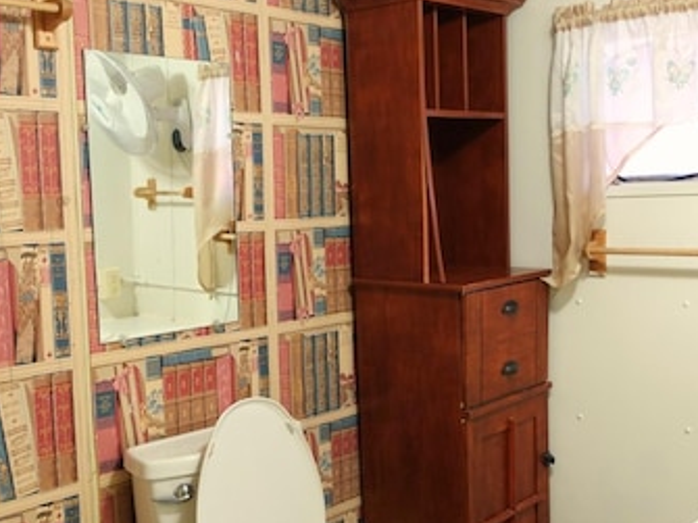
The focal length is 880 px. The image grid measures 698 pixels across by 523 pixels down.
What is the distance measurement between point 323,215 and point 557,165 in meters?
0.74

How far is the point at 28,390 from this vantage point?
195cm

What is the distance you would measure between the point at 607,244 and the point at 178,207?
1282mm

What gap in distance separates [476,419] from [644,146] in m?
0.94

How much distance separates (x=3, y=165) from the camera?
1894 millimetres

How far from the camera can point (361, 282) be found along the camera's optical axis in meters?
2.67

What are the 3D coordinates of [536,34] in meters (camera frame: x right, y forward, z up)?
(0.59, 2.77, 0.72)

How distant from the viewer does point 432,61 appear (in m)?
2.64

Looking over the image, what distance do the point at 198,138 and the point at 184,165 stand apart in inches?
3.4

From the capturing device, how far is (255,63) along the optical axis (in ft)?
7.90

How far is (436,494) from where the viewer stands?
252cm

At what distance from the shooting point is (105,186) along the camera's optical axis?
2.08m

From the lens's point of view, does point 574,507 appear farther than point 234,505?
Yes

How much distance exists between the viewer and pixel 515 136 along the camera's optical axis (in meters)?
2.84

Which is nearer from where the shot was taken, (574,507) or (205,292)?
(205,292)

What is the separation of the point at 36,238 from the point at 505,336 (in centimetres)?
133

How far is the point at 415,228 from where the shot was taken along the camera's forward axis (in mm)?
2510

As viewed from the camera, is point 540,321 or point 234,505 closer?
point 234,505

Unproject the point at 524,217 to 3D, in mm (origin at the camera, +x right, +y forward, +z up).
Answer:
(571, 2842, 142)

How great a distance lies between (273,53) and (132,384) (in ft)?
3.25

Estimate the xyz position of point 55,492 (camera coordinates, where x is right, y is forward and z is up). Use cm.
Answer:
(-67, 200, -53)
